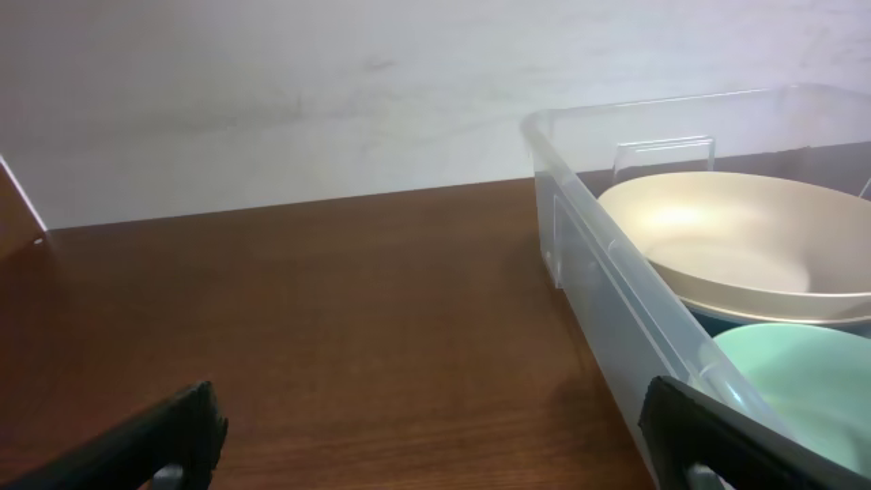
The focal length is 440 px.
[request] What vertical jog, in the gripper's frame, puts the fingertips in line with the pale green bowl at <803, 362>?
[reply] 8.4 centimeters down
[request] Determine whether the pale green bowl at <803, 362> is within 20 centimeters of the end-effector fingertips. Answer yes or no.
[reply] no
